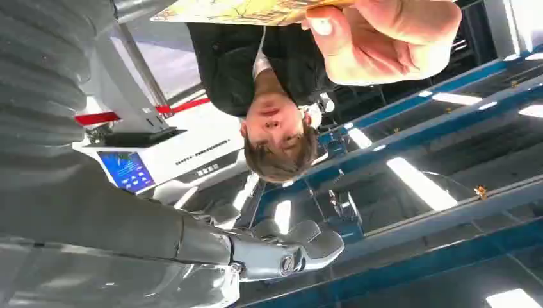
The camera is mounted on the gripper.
[request] Give me the range from the camera to the point at (x=453, y=288). I need it in meters.
[reply] 1.96
[request] Give me the range from the camera to the point at (x=415, y=224). I need it in meters.
[reply] 2.36
[request] Give me the range from the camera to the point at (x=377, y=237). I need it in meters.
[reply] 2.40
[request] Give me the range from the camera to the point at (x=335, y=149). I need it in meters.
[reply] 4.34
[request] Give me the range from the camera to the point at (x=425, y=143). I need it in meters.
[reply] 3.90
[request] Give me the range from the camera to the point at (x=447, y=269). I need it in meters.
[reply] 2.08
[request] depth from camera for the point at (x=513, y=271)
I need it in meters.
[reply] 1.91
